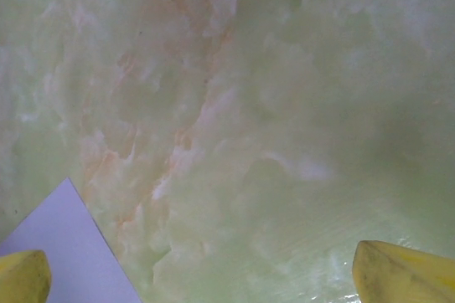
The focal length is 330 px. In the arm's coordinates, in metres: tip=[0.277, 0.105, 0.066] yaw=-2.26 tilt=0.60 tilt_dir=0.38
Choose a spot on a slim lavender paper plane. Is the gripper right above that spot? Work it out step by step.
Slim lavender paper plane: pixel (94, 298)
Where the gripper would land: (265, 199)
Error right in the image ≈ -0.111 m
Error up in the image ≈ -0.085 m
Image right, in the arm's axes = (cos(yaw), sin(yaw)) = (cos(-2.26), sin(-2.26)) = (-0.636, -0.772)
Image up, in the arm's axes = (-sin(yaw), cos(yaw)) = (0.772, -0.636)
Move = error right × image right + error up × image up = -0.111 × (-0.636, -0.772) + (-0.085) × (0.772, -0.636) = (0.005, 0.140) m
Goal = tip + move = (0.277, 0.105) + (0.005, 0.140) = (0.282, 0.245) m
Distance to move = √(0.005² + 0.140²) = 0.140 m
Lined up (within 0.02 m)? 0.140 ≥ 0.02, so no
